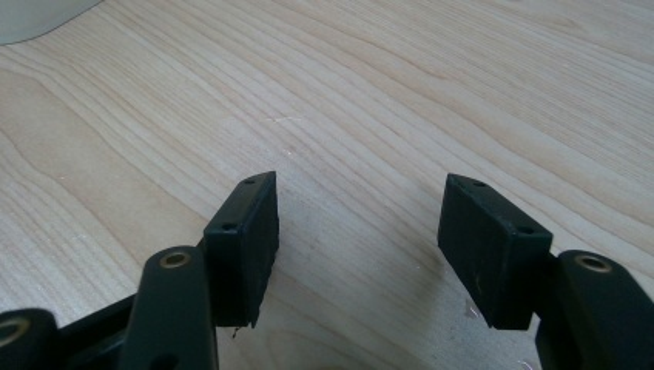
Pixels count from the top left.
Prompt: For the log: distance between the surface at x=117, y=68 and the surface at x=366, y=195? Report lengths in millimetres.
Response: Approximately 119 millimetres.

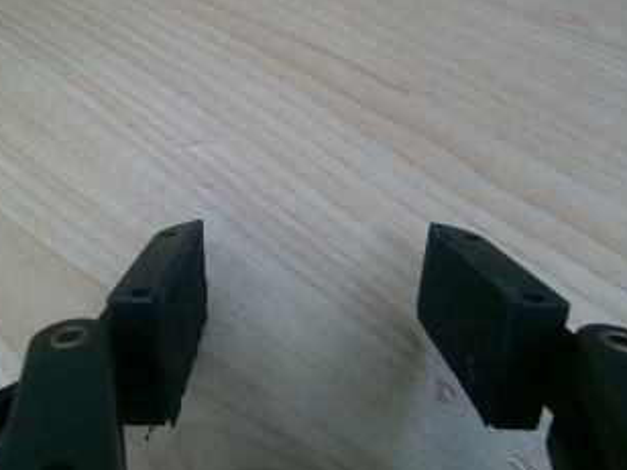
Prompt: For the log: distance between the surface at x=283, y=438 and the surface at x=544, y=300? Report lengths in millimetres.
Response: Approximately 59 millimetres.

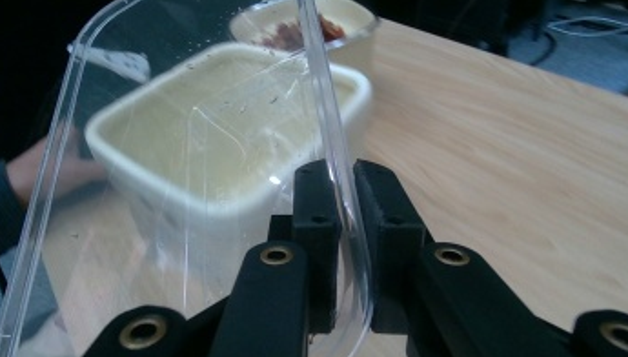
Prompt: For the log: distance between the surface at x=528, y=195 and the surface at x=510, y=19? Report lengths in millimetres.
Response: Approximately 1584 millimetres.

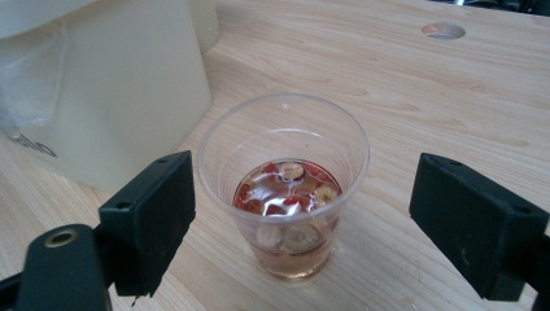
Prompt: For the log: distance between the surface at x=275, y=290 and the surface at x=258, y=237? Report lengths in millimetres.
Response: Approximately 62 millimetres.

